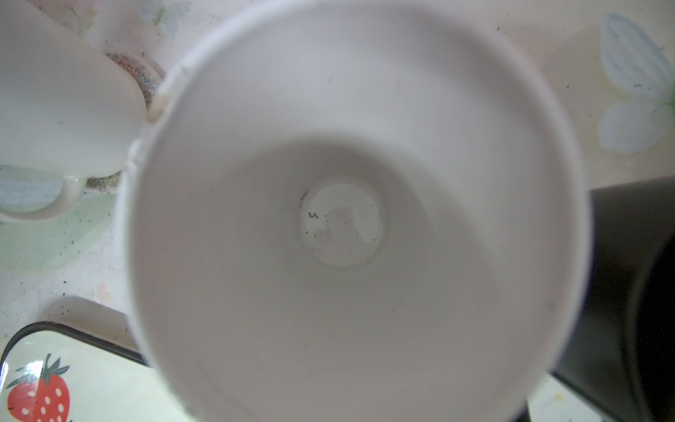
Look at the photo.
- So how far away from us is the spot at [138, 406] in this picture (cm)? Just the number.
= 18.8
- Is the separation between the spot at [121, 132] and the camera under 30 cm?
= Yes.
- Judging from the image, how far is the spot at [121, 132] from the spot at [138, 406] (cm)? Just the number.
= 19.8
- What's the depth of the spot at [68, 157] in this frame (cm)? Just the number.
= 14.4
